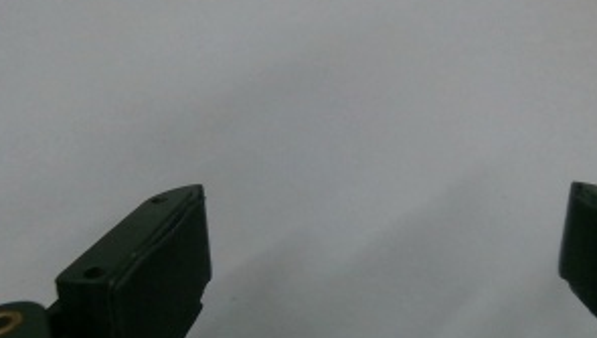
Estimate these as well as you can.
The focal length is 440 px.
In camera coordinates, pixel column 506, row 27 has a depth of 164 mm.
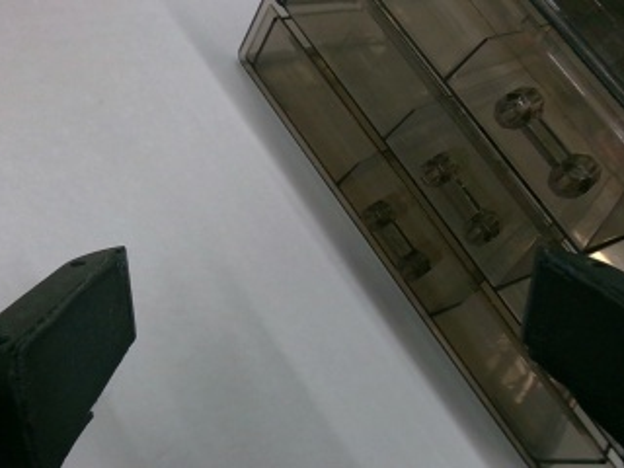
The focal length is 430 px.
In camera coordinates, pixel column 45, row 45 has a depth of 157 mm.
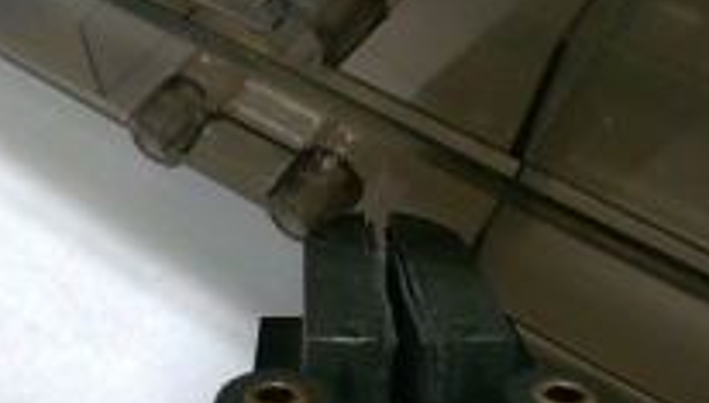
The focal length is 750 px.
In camera coordinates, pixel column 359, row 111 has a depth of 84 mm.
